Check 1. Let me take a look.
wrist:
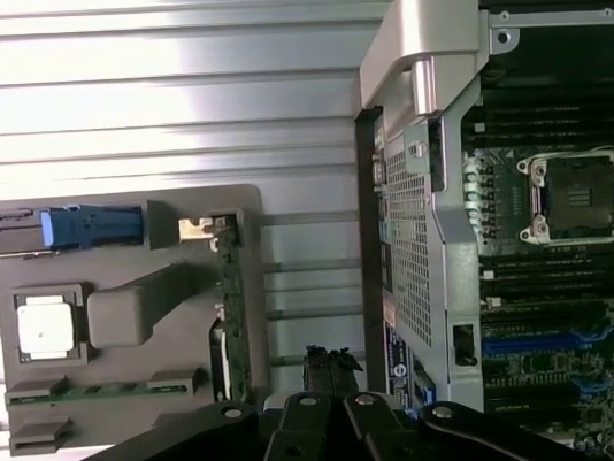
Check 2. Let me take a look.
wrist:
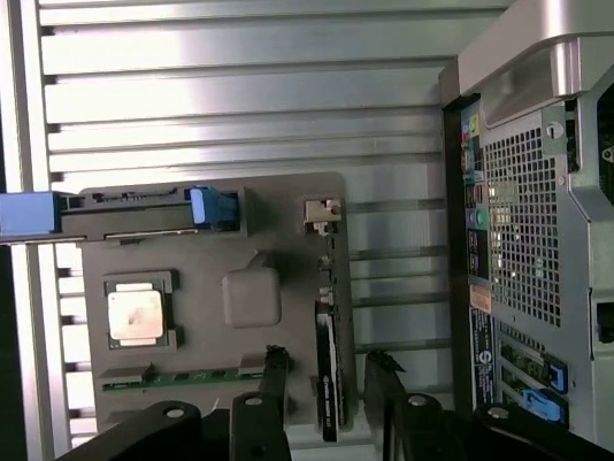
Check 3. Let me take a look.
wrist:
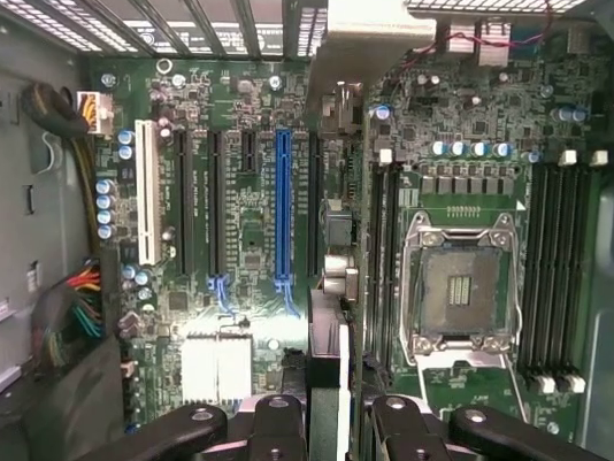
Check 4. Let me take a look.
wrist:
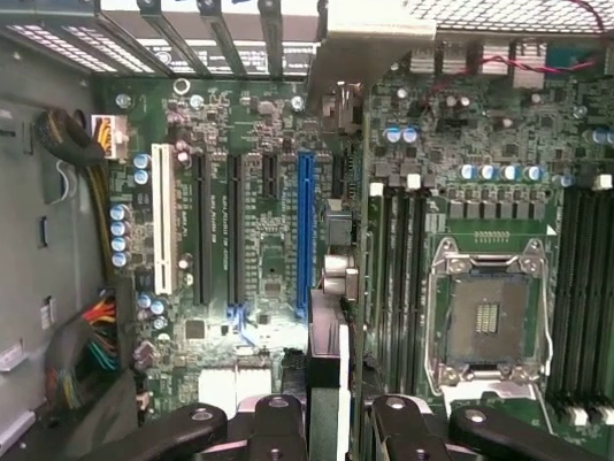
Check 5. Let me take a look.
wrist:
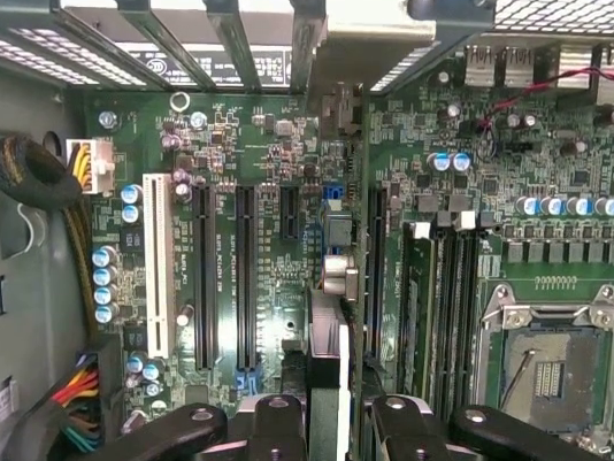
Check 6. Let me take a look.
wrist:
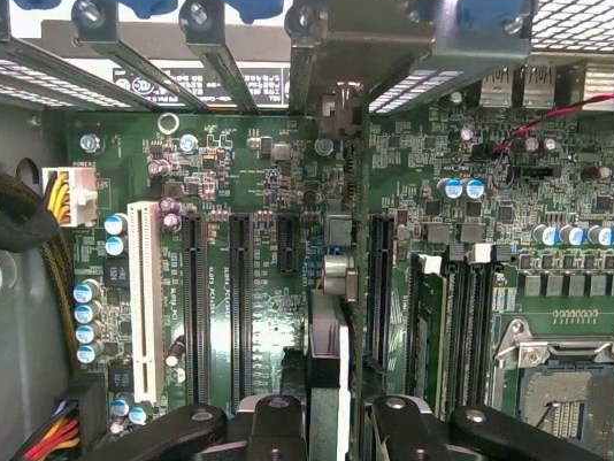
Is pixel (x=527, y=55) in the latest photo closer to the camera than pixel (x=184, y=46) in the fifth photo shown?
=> yep
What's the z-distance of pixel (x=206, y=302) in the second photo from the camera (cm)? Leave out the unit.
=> 37.2
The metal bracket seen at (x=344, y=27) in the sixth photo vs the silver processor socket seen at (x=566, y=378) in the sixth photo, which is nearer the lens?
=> metal bracket
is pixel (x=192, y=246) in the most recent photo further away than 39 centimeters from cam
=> nope
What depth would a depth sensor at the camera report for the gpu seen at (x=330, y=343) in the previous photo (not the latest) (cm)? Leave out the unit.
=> 12.8
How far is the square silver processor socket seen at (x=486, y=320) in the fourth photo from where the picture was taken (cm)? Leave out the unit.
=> 28.5
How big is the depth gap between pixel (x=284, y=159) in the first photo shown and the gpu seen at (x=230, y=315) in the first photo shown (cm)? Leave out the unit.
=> 7.0
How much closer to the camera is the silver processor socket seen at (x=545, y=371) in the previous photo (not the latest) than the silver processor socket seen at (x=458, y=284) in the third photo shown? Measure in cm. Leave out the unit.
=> 6.2
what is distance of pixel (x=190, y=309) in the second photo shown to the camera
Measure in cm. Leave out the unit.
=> 37.2
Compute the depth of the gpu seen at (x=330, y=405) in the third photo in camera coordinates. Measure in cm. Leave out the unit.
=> 12.3
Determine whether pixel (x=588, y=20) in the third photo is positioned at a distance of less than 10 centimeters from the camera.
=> nope
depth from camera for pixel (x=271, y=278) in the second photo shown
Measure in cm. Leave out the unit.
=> 23.4
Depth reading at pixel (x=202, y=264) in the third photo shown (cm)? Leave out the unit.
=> 28.7
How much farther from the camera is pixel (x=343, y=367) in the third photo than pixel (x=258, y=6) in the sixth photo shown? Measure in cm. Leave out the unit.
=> 4.4
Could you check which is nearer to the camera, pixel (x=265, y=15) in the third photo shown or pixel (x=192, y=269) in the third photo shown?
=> pixel (x=265, y=15) in the third photo shown
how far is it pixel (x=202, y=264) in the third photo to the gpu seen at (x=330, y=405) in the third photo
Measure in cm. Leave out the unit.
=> 18.1
